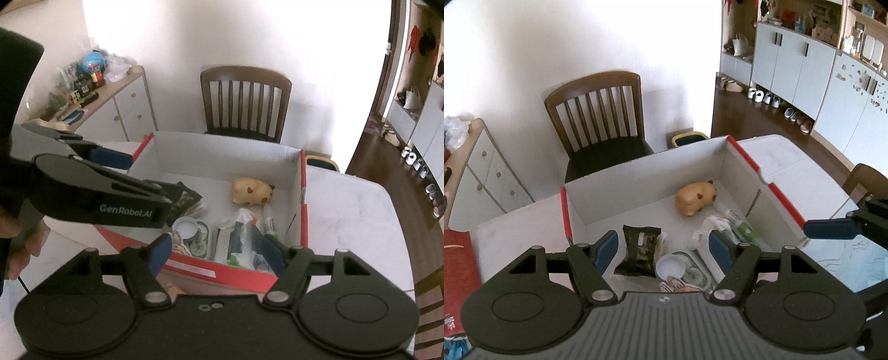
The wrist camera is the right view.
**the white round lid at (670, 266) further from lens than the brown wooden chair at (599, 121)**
no

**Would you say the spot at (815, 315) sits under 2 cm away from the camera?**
no

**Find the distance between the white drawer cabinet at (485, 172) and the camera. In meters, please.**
0.63 m from the camera.

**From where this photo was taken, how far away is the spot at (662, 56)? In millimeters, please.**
888 mm from the camera.

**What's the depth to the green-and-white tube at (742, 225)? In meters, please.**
It's about 0.31 m away.

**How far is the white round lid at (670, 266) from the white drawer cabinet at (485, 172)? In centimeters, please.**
Around 86 cm, point to point.

